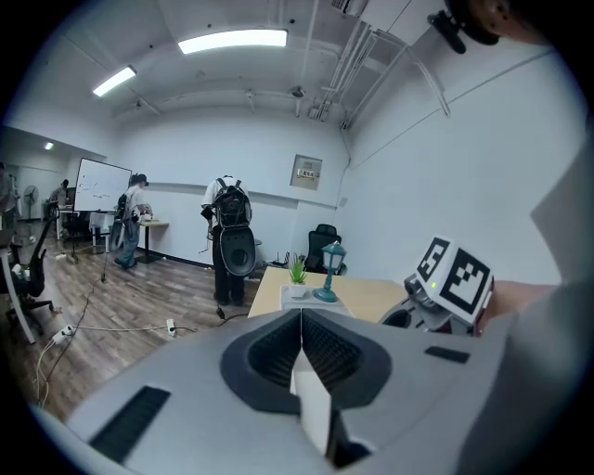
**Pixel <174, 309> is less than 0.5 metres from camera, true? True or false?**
False

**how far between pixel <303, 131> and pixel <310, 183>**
0.97 metres

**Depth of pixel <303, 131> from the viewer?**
2.08 metres

